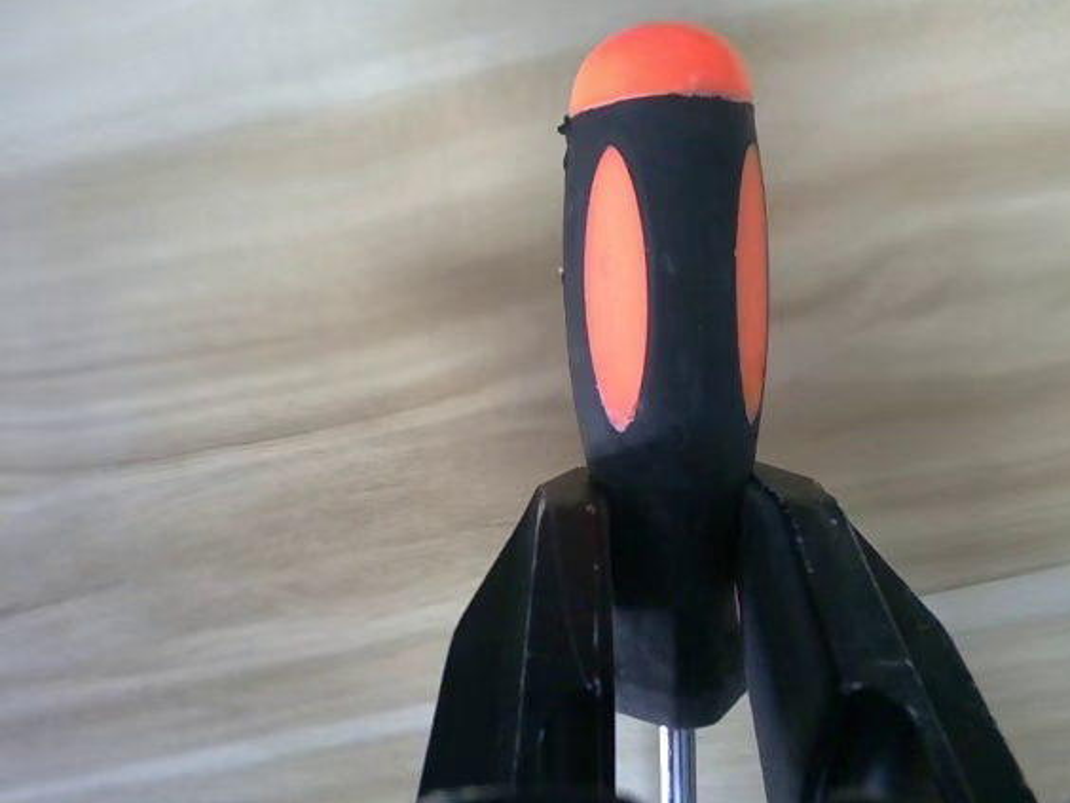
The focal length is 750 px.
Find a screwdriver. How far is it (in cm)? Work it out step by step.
Pixel: (670, 367)
Edge pixels: (583, 443), (753, 441)
Span in pixels = √((753 − 583)² + (443 − 441)²) = 170 px
Physical span ≈ 2.0 cm
Distance from the camera = focal length × physical span / span in pixels = 750 × 2.0 / 170 = 8.8 cm
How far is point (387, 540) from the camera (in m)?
0.155
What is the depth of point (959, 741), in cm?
6.1
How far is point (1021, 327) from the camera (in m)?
0.160
